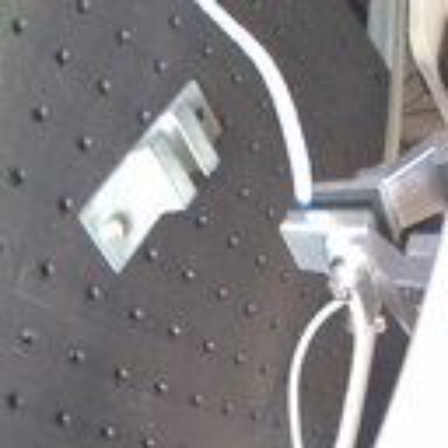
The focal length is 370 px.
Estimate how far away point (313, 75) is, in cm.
27.8
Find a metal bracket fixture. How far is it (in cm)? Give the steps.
Location: (152, 180)
Edge pixels: (99, 246), (212, 117)
Size in pixels = sqrt((212 - 99)^2 + (246 - 117)^2) = 171 px
Real size ≈ 8.7 cm
Distance = focal length * real size / size in pixels = 370 * 8.7 / 171 = 18.8 cm
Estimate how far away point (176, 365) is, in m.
0.200
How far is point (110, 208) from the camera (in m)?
0.176
